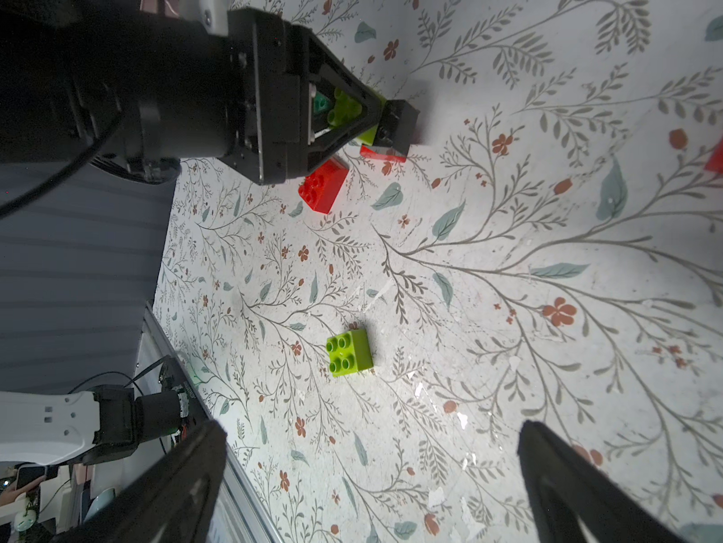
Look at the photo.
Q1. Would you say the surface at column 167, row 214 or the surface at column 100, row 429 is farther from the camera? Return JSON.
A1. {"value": "surface at column 167, row 214"}

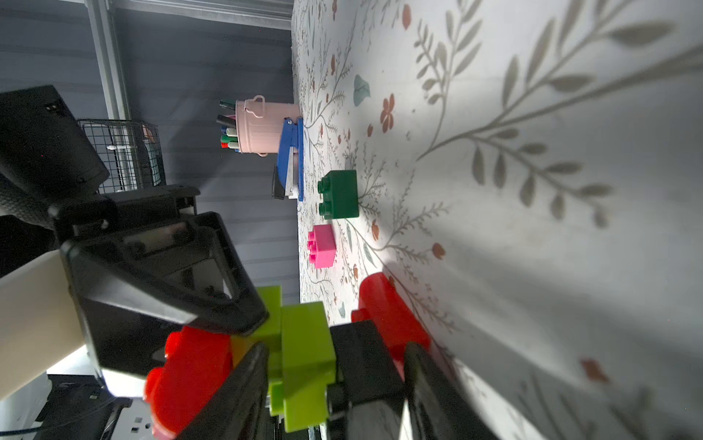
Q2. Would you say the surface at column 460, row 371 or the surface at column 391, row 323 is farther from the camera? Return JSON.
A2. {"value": "surface at column 391, row 323"}

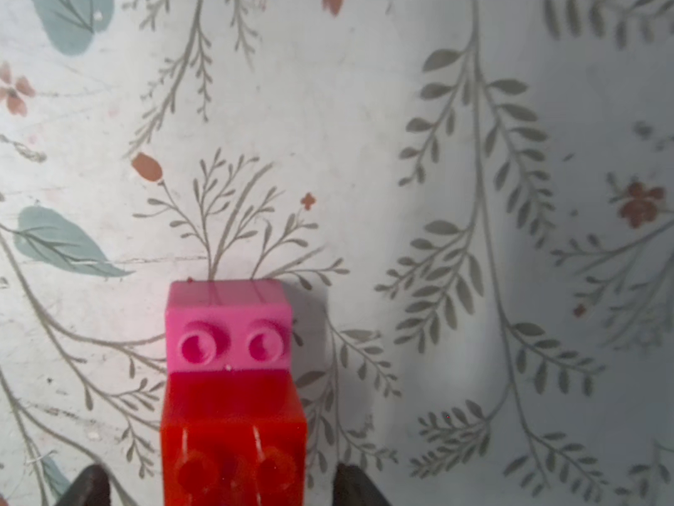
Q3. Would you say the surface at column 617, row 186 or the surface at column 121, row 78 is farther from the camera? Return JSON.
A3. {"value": "surface at column 617, row 186"}

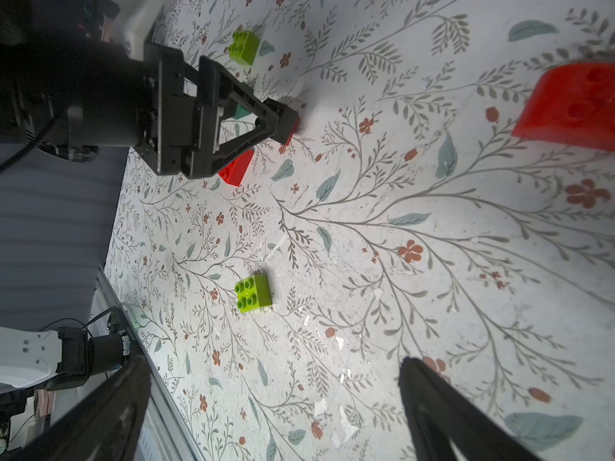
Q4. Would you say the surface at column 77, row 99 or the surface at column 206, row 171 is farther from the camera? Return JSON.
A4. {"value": "surface at column 206, row 171"}

